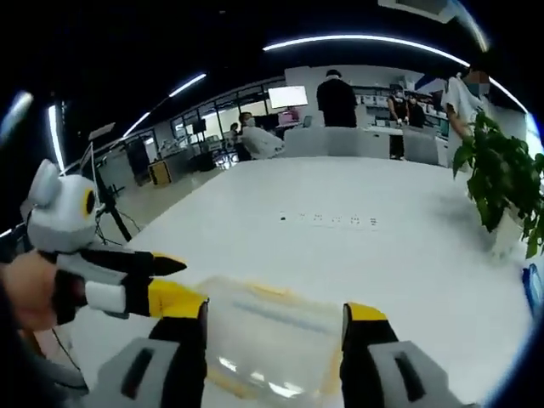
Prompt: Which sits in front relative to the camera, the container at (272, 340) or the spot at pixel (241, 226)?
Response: the container at (272, 340)

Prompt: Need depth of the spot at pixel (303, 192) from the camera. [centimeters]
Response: about 54.1 centimeters

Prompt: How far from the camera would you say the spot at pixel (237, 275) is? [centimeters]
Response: about 30.1 centimeters

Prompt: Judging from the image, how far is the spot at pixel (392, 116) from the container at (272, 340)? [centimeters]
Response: about 391.7 centimeters

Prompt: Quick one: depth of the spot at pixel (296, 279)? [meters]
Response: about 0.275 meters

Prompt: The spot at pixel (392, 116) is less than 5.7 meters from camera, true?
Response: yes

